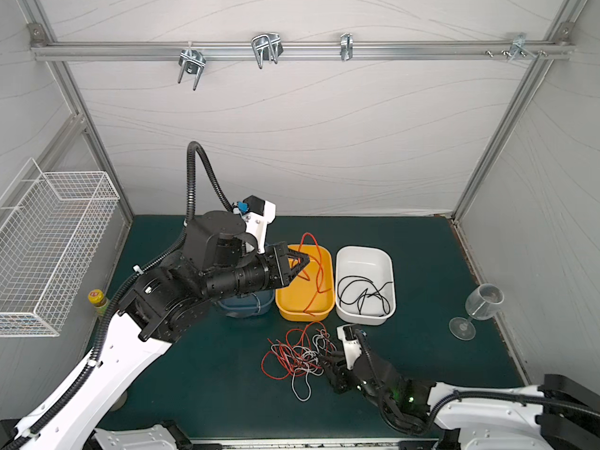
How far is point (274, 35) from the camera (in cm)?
78.5
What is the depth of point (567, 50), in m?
0.804
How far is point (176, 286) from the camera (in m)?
0.419
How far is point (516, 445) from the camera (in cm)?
54.2
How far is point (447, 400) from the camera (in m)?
0.570
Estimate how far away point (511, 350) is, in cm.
95.8
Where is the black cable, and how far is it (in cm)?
(381, 296), 102.3 cm
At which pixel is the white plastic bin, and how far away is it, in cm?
(365, 283), 106.7 cm
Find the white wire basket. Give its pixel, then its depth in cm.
(16, 274), 68.5 cm
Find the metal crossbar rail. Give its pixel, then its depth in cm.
(180, 51), 78.7 cm
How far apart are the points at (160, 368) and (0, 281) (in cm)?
44.8
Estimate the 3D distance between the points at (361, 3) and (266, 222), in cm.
58.7
